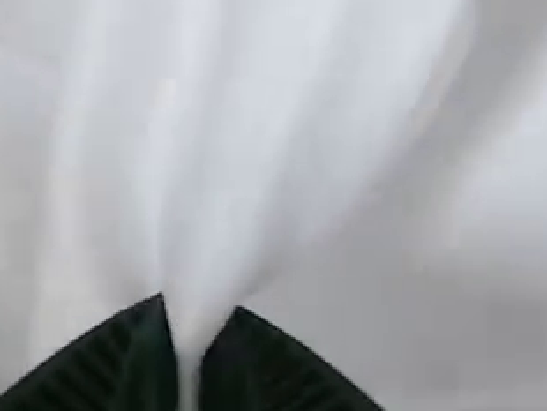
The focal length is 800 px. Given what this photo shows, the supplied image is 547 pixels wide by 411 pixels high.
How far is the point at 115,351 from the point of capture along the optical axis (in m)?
0.117

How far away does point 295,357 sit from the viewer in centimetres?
11.8

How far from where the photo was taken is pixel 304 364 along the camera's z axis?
11.7cm

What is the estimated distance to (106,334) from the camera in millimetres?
119
